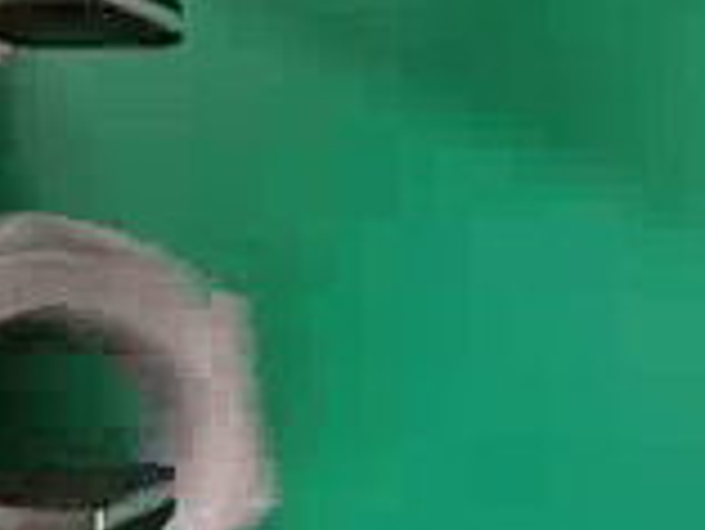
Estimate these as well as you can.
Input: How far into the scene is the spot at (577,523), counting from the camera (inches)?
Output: 11.7 in
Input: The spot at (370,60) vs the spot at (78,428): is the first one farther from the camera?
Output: yes
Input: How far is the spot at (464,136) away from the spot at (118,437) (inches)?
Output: 5.1 in
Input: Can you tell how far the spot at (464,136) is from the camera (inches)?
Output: 11.8 in
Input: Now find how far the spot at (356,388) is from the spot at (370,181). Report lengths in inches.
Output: 2.3 in
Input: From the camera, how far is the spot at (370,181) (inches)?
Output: 11.2 in
